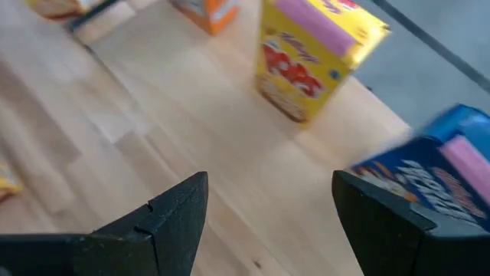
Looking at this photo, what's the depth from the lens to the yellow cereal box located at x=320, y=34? It's about 14.7cm away.
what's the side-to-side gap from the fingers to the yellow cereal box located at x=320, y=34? Probably 3.1cm to the right.
